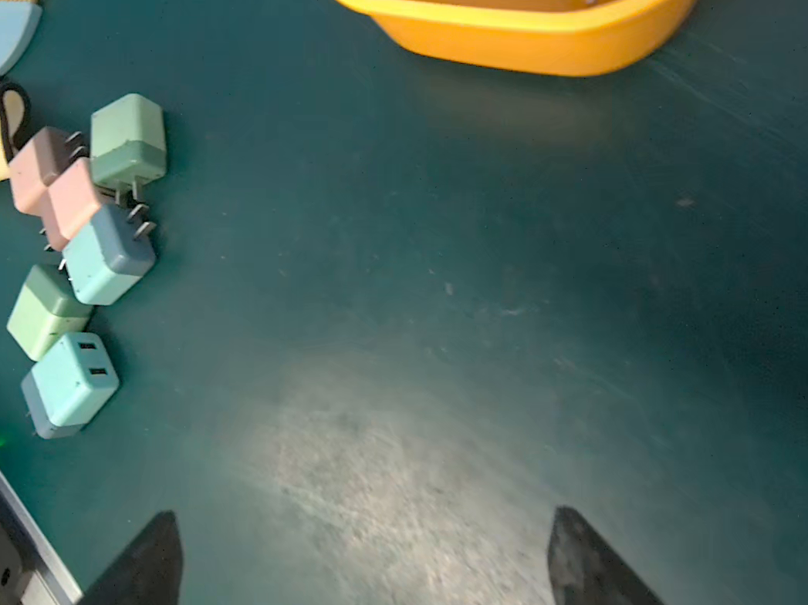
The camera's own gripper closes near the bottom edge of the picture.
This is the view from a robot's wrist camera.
The left/right displacement of the light teal plug @ (x=129, y=141) relative to the tool tip is 14.1 cm left.
Only counting the approach direction, the light teal plug @ (x=129, y=141) is forward of the fingertip plane by 24.7 cm.
In the gripper frame, the vertical correction needed to align with the light teal plug @ (x=129, y=141) is 0.8 cm up.
